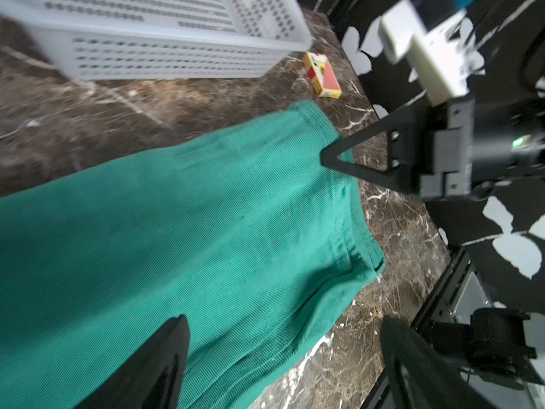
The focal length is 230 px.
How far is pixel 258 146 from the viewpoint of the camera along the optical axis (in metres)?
0.202

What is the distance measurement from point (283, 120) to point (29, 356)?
234mm

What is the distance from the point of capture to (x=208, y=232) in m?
0.195

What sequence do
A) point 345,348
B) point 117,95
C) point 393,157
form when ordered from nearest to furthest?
point 393,157, point 117,95, point 345,348

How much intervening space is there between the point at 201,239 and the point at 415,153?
179 mm

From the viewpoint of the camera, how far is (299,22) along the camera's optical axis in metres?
0.354

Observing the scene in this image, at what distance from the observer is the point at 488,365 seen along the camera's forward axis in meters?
0.320

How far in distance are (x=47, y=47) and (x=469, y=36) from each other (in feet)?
2.313

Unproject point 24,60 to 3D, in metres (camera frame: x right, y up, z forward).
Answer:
(-0.258, 0.141, 0.257)

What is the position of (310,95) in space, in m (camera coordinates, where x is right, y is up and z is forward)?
(0.082, 0.220, 0.484)

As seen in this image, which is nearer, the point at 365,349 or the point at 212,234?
the point at 212,234

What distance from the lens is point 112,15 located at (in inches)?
12.26

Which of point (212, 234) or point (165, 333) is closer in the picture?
point (165, 333)

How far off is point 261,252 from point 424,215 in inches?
20.78

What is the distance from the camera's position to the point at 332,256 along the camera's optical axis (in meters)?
0.291

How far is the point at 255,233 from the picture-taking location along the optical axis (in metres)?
0.217

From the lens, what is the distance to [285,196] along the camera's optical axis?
0.711 feet

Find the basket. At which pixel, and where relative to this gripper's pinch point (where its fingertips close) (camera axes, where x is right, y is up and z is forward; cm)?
[166, 60], offset (-13.3, 20.9, 18.5)
